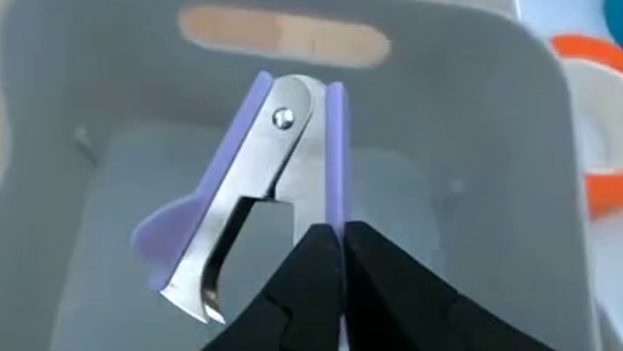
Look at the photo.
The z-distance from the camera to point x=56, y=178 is 0.17 m.
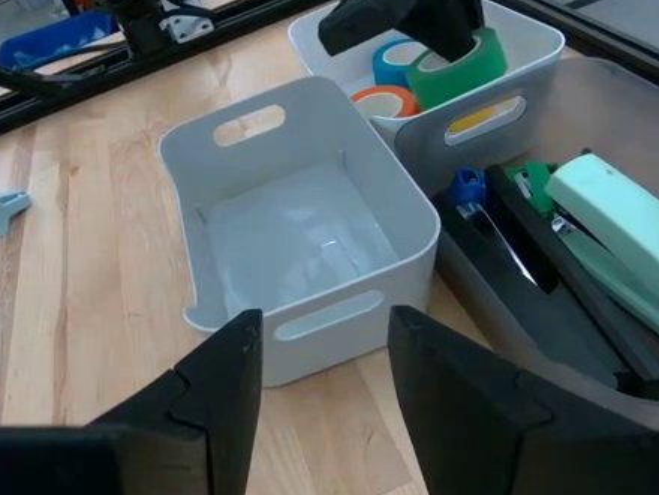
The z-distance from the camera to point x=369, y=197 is 0.36 m.
